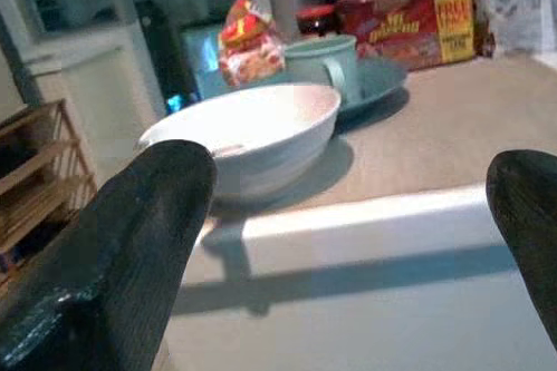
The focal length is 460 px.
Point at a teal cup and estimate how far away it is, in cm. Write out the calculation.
Location: (325, 60)
Endpoints: (289, 75), (358, 68)
Size in the image = √((358 - 289)² + (75 - 68)²) = 69 px
True size ≈ 7.3 cm
Distance from the camera = focal length · true size / size in the image = 460 · 7.3 / 69 = 48.7 cm
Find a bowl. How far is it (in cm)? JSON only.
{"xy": [260, 148], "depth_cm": 29.6}
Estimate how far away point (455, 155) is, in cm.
36.6
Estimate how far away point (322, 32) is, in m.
0.675
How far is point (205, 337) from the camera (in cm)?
36.5
